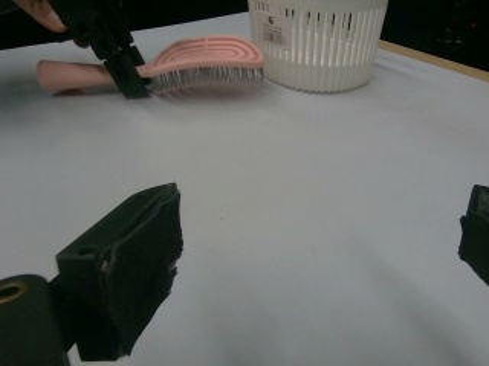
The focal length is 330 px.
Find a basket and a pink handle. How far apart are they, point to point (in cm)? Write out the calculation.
Basket: at (315, 35), depth: about 32.2 cm
Pink handle: at (61, 75), depth: about 32.7 cm
Offset across the image: about 25.4 cm
Depth offset = 32.7 - 32.2 = 0.5 cm
Distance = sqrt(offset across the image^2 + depth offset^2) = sqrt(25.4^2 + 0.5^2) = 25.4 cm
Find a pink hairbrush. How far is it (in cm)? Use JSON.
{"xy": [214, 58], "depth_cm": 31.6}
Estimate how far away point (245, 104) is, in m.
0.341
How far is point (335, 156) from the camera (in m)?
0.271
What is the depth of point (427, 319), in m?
0.163
